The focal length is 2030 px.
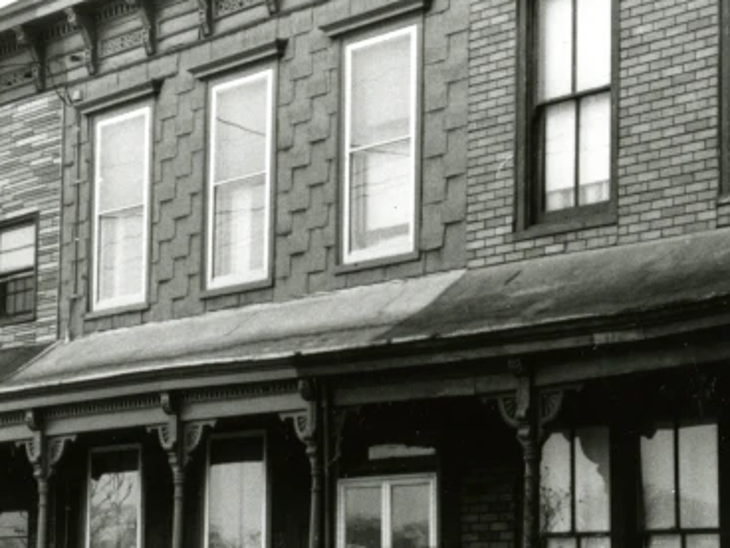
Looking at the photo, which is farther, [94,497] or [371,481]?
[94,497]

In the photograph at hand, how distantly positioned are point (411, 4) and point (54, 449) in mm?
5792

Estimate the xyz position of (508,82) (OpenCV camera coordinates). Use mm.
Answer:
(1262, -1685, 18034)

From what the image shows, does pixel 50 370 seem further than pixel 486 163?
Yes

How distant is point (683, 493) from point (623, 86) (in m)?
3.38

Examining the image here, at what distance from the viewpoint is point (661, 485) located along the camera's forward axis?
16484mm

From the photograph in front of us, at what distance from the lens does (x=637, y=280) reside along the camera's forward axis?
15.8 metres

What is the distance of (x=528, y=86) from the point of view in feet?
58.6

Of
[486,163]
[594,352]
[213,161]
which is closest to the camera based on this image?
[594,352]

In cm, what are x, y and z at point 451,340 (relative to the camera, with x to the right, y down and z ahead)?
(66, 51, 1575)

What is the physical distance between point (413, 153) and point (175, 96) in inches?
158

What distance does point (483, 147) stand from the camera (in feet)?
59.7

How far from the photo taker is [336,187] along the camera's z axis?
19716mm

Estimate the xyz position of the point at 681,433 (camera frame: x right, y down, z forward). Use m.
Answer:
(2.52, 1.28, 16.39)

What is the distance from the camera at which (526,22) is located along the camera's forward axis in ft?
59.1

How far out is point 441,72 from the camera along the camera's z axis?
18.8m

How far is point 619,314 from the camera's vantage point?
14504 mm

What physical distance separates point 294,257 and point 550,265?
11.7 ft

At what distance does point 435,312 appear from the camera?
17343 millimetres

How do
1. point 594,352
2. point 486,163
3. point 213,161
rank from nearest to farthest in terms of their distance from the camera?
1. point 594,352
2. point 486,163
3. point 213,161

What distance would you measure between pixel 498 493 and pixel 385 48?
452 cm

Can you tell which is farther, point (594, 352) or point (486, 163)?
point (486, 163)

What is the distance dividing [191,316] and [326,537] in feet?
14.6
